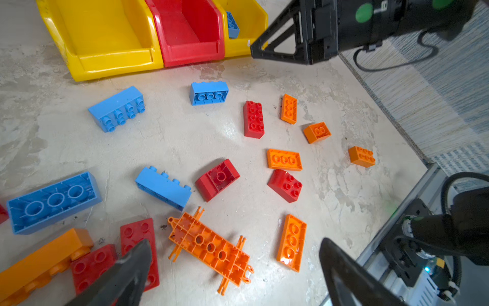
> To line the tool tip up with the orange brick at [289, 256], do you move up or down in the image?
Down, as the camera sees it.
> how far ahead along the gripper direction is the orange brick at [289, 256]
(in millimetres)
About 87 mm along the axis.
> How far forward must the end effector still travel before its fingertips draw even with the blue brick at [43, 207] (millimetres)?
The blue brick at [43, 207]: 61 mm.
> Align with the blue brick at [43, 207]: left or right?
I'm going with left.
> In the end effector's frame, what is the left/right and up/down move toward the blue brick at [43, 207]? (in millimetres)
The gripper should go 187 mm to the left and 35 mm down.
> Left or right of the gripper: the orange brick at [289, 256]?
Right, as far as I can tell.
